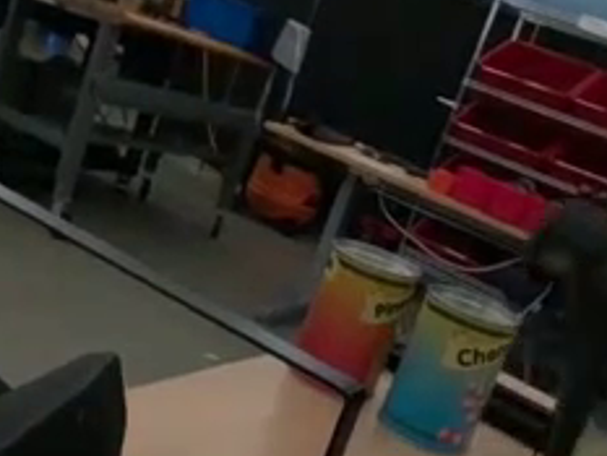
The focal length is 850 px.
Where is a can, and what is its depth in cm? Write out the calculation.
Position in the image: (465, 332)
Edge pixels: (417, 444), (479, 295)
Size in pixels = sqrt((479 - 417)^2 + (444 - 295)^2) = 161 px
Real size ≈ 11.1 cm
Depth = focal length * real size / size in pixels = 850 * 11.1 / 161 = 58.6 cm
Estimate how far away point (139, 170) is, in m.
4.631
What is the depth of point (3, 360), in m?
2.301
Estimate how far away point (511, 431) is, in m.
0.821
